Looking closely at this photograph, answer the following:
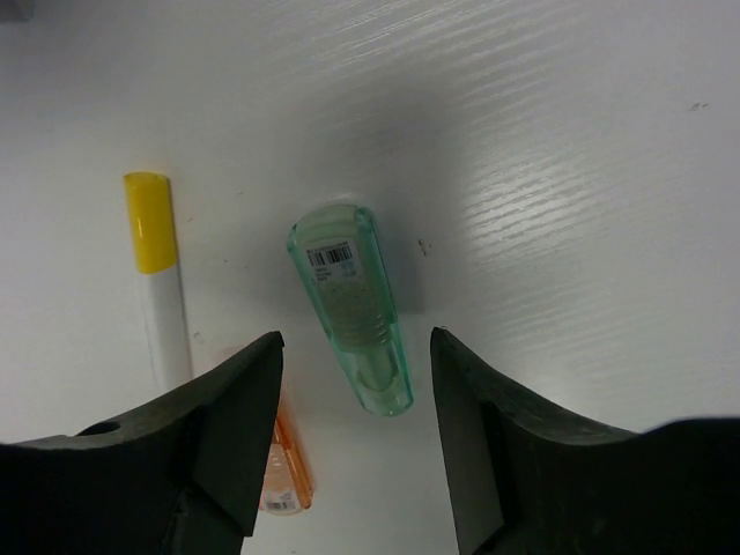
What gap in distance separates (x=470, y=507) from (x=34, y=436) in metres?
0.209

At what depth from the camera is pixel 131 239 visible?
0.507 feet

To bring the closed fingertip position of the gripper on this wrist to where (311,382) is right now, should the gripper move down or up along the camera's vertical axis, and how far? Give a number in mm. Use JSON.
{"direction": "down", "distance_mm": 22}

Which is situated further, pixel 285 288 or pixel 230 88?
pixel 285 288

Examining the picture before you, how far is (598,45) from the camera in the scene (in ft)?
0.397

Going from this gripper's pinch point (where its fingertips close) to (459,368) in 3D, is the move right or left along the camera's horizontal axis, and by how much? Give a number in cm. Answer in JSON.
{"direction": "right", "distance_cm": 2.6}

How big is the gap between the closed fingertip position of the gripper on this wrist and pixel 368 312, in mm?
10

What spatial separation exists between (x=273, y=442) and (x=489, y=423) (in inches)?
5.19

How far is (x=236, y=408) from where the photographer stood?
100 millimetres

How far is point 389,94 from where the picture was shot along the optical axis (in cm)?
12.9

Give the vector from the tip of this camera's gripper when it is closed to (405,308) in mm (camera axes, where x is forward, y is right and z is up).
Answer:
(15, 17, 9)

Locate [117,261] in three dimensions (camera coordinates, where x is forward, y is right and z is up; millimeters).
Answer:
(159, -89, 7)

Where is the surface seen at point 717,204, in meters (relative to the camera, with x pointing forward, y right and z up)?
(0.142, 0.108, 0.024)

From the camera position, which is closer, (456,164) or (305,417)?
(456,164)

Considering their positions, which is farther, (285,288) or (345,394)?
(345,394)

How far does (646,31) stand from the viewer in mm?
119

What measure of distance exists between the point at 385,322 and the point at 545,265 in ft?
0.188

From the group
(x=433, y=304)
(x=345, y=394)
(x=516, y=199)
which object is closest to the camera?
(x=516, y=199)

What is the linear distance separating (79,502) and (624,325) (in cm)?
17.0

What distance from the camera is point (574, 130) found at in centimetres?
13.2

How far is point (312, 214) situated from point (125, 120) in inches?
2.43

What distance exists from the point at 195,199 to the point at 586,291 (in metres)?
0.136

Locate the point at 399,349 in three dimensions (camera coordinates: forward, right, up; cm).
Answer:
(16.6, 1.0, -2.5)

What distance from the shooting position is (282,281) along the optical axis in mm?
161

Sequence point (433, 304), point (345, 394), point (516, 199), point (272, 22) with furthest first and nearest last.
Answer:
point (345, 394) → point (433, 304) → point (516, 199) → point (272, 22)

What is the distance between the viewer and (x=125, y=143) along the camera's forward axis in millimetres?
138

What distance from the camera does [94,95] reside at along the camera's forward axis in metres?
0.131
